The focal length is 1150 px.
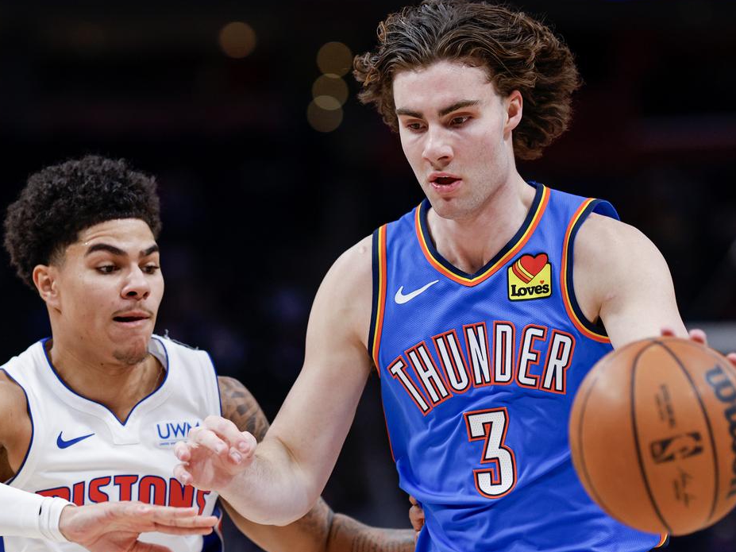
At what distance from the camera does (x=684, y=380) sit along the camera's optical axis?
8.23 feet

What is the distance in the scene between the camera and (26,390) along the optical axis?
139 inches

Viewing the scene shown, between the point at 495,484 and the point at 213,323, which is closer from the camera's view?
the point at 495,484

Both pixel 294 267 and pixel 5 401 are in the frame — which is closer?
pixel 5 401

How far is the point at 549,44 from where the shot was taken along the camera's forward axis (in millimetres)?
3367

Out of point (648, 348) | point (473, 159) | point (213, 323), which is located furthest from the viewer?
point (213, 323)

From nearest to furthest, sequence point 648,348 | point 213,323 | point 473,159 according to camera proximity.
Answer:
point 648,348
point 473,159
point 213,323

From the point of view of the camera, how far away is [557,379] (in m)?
3.04

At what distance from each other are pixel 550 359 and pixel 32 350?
5.50 feet

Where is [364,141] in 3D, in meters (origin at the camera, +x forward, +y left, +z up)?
(14.33, 0.05, 1.67)

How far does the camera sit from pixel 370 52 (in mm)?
3456

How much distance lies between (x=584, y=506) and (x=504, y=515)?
21cm

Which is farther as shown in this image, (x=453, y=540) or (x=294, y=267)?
(x=294, y=267)

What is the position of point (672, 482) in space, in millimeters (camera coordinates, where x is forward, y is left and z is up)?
(2480, -653, -443)

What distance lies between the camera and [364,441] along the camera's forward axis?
1120cm

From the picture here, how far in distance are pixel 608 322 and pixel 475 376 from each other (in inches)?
15.0

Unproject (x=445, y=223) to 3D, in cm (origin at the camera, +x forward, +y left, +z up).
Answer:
(329, -22, 15)

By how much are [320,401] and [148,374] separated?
0.66m

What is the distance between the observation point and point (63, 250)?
11.7 ft

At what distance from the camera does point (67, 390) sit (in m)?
3.55

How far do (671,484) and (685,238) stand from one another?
1209 cm

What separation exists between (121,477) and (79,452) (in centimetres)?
15

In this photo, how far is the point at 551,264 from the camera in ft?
10.1
